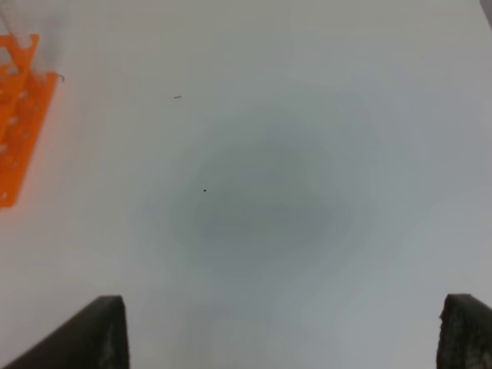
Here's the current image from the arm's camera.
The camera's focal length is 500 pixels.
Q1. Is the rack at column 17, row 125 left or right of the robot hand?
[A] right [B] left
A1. [B] left

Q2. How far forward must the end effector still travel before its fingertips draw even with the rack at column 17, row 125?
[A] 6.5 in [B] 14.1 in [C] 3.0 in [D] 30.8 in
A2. [B] 14.1 in

